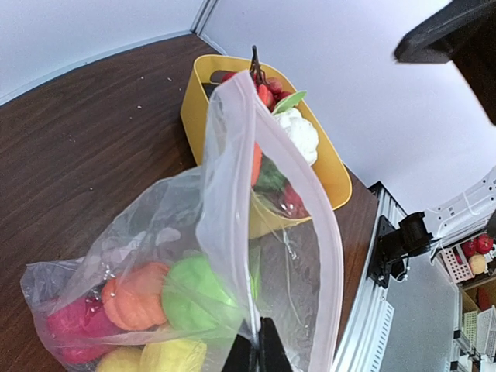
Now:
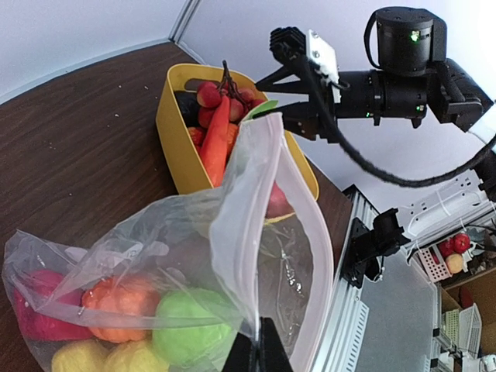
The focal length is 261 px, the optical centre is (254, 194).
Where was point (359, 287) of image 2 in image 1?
[385, 286]
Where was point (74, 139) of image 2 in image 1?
[94, 132]
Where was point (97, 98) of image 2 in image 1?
[118, 90]
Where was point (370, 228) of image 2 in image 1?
[396, 227]
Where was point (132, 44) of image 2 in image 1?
[153, 36]
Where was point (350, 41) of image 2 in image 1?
[378, 34]
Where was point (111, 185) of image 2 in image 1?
[134, 179]
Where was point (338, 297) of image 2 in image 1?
[365, 296]
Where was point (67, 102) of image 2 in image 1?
[87, 94]
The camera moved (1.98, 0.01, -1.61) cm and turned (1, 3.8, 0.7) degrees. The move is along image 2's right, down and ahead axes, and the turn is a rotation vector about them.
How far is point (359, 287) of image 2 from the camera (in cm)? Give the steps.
Same point in image 1: (385, 286)
Lens distortion: too large to triangulate
Depth ≈ 53.9 cm
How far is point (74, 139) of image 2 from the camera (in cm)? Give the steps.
Same point in image 1: (94, 132)
Lens distortion: too large to triangulate
Depth ≈ 35.0 cm
